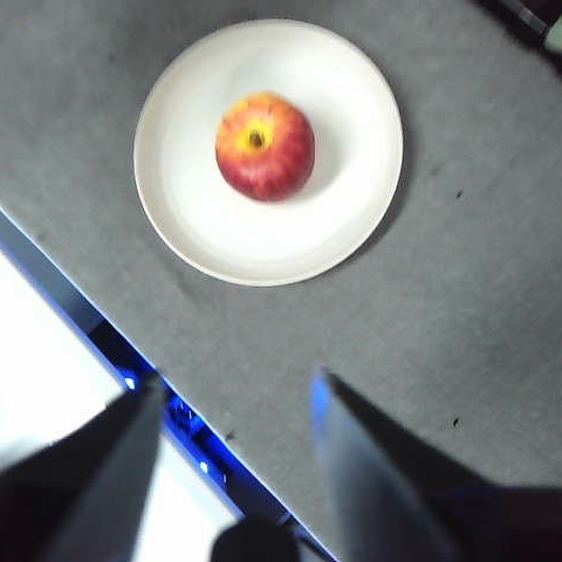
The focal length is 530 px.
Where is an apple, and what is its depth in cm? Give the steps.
Pixel: (266, 137)
Endpoints: (265, 93), (265, 200)
Apparent size = 200 - 93 = 107 px
Actual size ≈ 7.3 cm
Depth = focal length · actual size / apparent size = 530 · 7.3 / 107 = 36.2 cm
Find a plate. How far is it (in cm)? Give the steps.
Pixel: (245, 240)
Endpoints: (134, 152), (402, 152)
Apparent size = 402 - 134 = 268 px
Actual size ≈ 20.2 cm
Depth = focal length · actual size / apparent size = 530 · 20.2 / 268 = 39.9 cm
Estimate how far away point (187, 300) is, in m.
0.41
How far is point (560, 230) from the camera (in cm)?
38.3
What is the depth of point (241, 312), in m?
0.41
